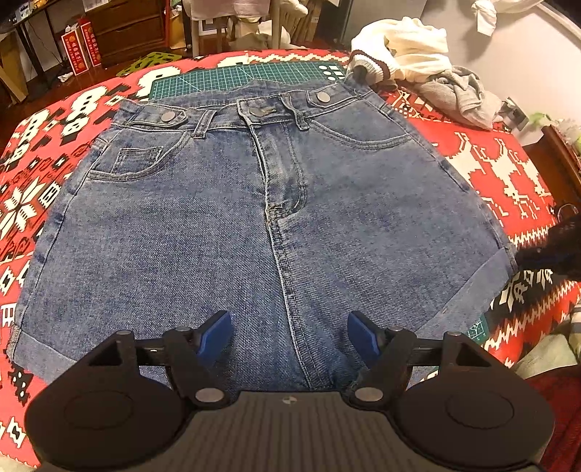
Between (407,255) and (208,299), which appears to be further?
(407,255)

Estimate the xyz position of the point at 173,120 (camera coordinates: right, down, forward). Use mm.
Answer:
(-129, -147, 252)

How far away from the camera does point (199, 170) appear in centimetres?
22.9

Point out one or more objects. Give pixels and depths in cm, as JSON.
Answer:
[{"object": "red patterned cloth", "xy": [508, 174], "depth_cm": 30.8}, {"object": "cream sweater", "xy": [403, 47], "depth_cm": 30.4}, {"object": "grey garment", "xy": [458, 94], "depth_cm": 30.0}, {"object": "fly", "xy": [283, 174], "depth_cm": 23.4}]

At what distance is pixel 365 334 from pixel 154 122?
296 mm

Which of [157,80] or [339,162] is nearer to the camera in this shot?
[339,162]

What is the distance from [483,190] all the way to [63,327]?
0.48 metres

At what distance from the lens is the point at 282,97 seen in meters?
0.27

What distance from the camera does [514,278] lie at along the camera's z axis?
234mm

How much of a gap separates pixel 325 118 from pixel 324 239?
15.6 cm

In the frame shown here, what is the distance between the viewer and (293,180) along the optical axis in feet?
0.77

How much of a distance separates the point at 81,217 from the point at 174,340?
0.20 metres

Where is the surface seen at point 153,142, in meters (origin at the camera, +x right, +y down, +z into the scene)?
(-0.145, -0.119, 0.244)

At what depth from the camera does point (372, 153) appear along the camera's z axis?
0.26 meters

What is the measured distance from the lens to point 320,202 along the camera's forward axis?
22.9 cm

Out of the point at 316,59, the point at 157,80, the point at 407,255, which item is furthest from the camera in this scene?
the point at 316,59

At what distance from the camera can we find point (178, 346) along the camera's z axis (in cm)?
8.4

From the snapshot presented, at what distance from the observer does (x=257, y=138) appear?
246 millimetres
